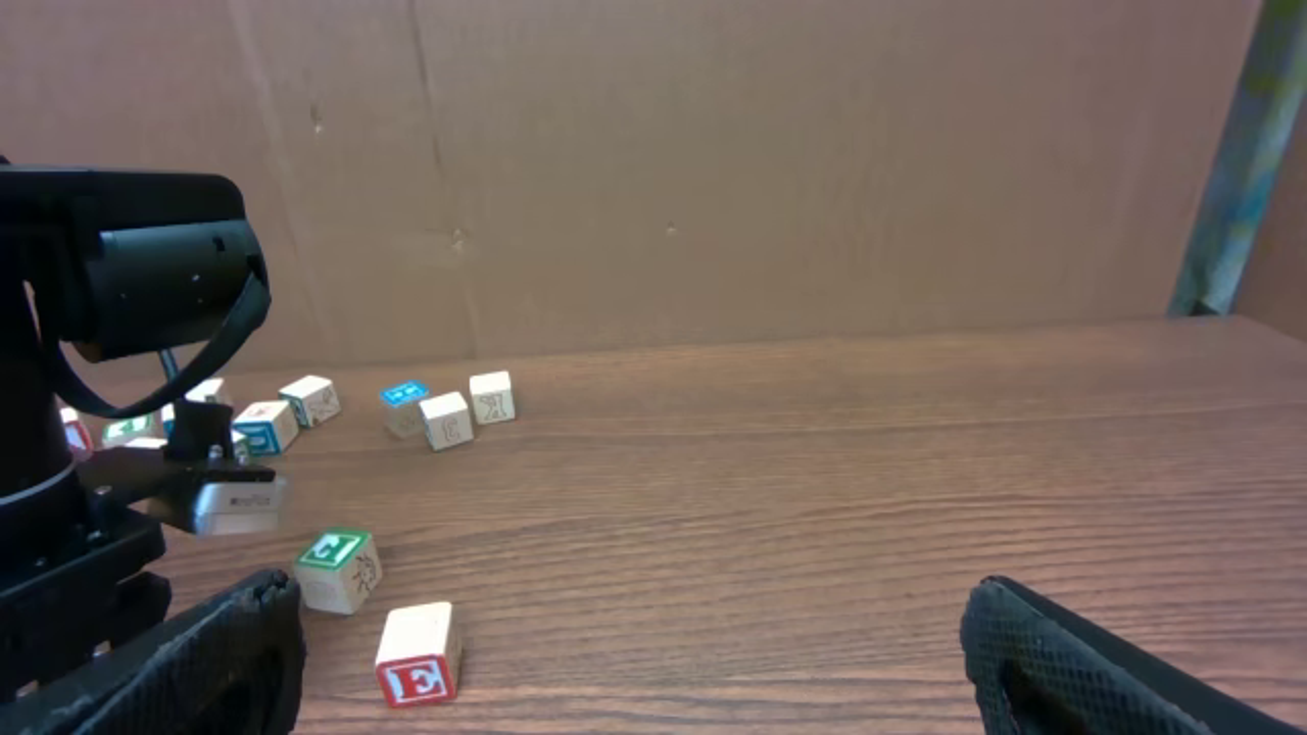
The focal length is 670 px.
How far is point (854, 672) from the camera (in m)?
0.30
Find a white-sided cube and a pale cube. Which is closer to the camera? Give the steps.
White-sided cube: at (419, 652), depth ~ 28.6 cm
Pale cube: at (446, 419), depth ~ 48.3 cm
Comparison: 28.6 < 48.3
Closer to the camera: white-sided cube
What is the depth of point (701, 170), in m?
0.56
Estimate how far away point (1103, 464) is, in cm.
42.3
